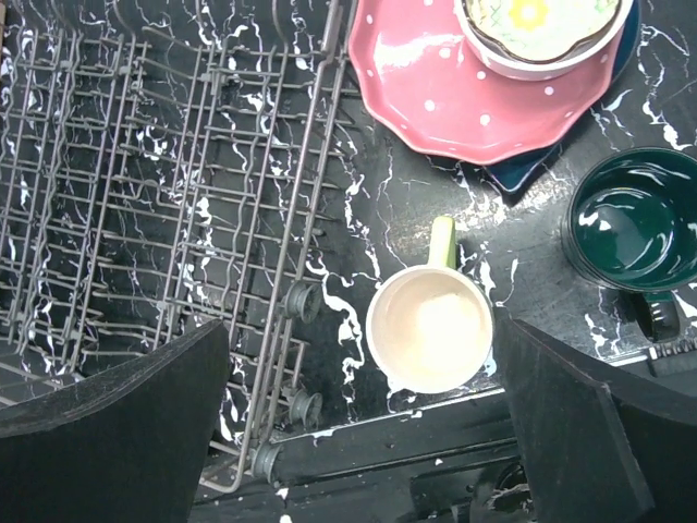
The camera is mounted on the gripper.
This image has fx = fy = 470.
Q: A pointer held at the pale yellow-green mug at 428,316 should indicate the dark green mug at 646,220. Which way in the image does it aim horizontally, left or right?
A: right
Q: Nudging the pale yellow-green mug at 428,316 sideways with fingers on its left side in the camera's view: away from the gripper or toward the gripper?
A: away from the gripper
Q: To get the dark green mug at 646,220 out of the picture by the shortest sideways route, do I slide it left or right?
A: right
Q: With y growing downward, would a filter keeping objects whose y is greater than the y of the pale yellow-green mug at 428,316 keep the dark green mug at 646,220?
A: no
